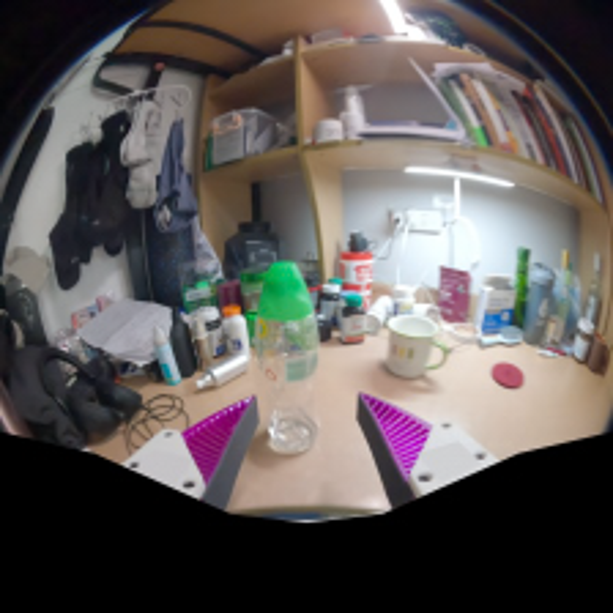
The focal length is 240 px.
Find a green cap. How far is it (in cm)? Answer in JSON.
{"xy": [285, 294], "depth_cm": 21.7}
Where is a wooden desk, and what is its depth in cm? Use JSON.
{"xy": [466, 400], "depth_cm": 31.3}
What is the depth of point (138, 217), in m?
0.518
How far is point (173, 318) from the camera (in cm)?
39.2
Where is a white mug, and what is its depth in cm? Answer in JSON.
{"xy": [414, 346], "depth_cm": 37.5}
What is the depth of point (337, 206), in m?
0.690
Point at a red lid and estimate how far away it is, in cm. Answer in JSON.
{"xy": [504, 376], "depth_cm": 34.0}
